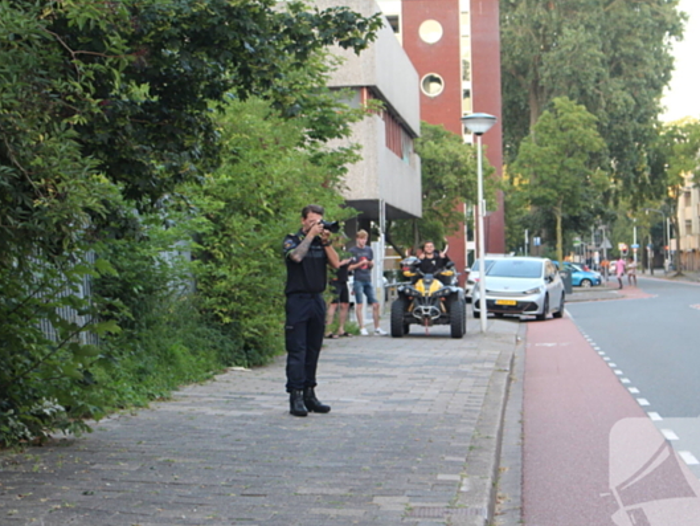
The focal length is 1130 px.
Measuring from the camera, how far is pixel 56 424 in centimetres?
773

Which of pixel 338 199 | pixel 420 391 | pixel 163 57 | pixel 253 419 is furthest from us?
pixel 338 199

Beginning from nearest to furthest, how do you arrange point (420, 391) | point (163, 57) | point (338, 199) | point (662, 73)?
1. point (163, 57)
2. point (420, 391)
3. point (338, 199)
4. point (662, 73)

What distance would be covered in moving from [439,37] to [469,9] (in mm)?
2377

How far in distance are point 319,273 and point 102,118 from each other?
3081mm

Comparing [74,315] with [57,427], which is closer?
[57,427]

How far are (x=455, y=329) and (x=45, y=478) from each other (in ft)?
47.2

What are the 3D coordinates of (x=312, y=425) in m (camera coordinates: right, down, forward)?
(-0.29, 1.29, 8.97)

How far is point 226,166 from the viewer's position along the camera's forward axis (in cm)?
1337

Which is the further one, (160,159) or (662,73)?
(662,73)

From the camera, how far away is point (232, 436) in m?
8.32

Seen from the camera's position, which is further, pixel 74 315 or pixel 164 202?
pixel 74 315

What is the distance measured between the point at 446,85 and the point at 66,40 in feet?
195

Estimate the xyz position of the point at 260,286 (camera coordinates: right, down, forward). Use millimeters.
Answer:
(-1097, 290, 13818)

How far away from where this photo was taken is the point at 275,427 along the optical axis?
8.85m

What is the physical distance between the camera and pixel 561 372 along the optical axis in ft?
50.5

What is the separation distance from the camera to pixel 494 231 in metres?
71.3

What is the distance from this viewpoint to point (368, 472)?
698 cm

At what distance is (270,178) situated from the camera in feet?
46.3

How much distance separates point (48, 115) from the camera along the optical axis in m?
5.70

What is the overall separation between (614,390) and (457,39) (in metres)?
52.5

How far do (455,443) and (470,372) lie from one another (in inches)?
226

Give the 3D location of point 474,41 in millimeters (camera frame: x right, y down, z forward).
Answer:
(6974, -12390, 63440)
